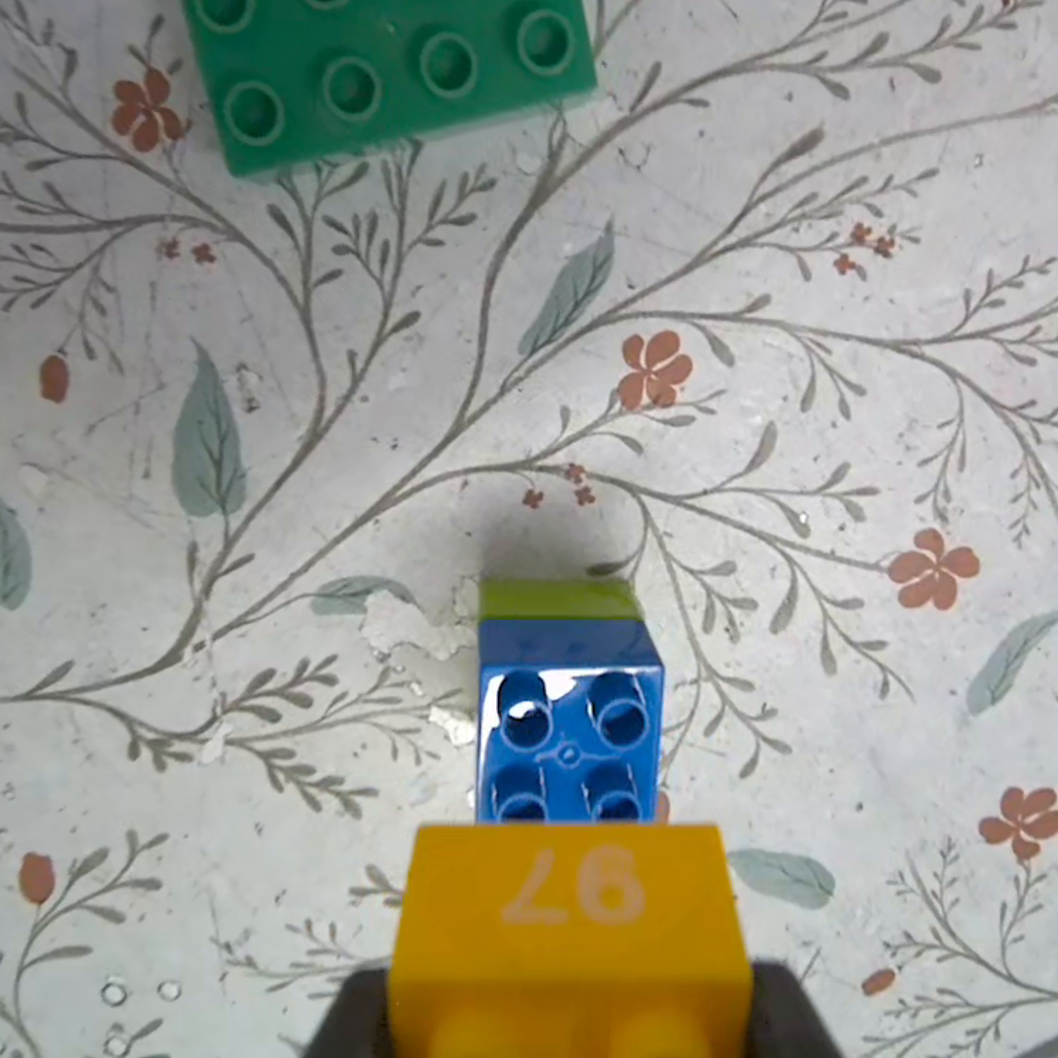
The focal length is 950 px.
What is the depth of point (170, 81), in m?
0.170
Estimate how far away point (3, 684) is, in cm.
19.2
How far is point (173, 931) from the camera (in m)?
0.206
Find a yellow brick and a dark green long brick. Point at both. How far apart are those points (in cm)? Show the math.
Yellow brick: at (568, 943), depth: about 8.2 cm
Dark green long brick: at (389, 29), depth: about 15.6 cm
Offset in the image plane: about 11.1 cm
Depth offset = 15.6 - 8.2 = 7.4 cm
Straight-line distance = sqrt(offset in the image plane^2 + depth offset^2) = sqrt(11.1^2 + 7.4^2) = 13.3 cm
